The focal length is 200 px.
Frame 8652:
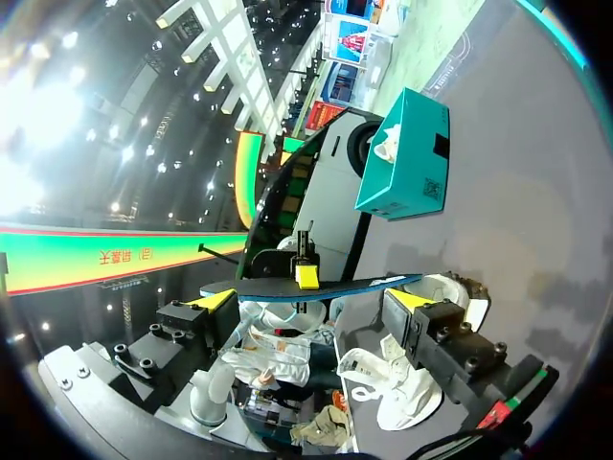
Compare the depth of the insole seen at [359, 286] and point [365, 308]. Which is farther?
point [365, 308]
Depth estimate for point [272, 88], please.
about 22.3 ft
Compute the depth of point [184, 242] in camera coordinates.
about 18.6 ft
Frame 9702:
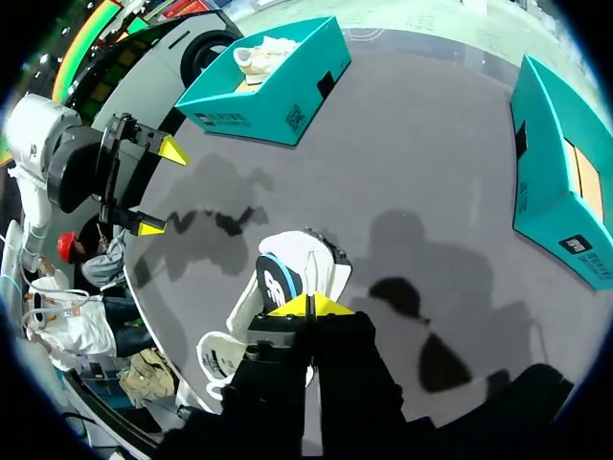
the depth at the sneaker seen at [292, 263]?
about 0.6 ft
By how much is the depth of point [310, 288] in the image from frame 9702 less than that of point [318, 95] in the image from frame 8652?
22.0 ft
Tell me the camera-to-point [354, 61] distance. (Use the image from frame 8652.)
about 17.5 ft
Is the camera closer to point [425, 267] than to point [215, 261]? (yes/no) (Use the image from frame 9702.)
yes
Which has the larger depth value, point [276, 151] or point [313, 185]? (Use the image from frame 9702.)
point [276, 151]
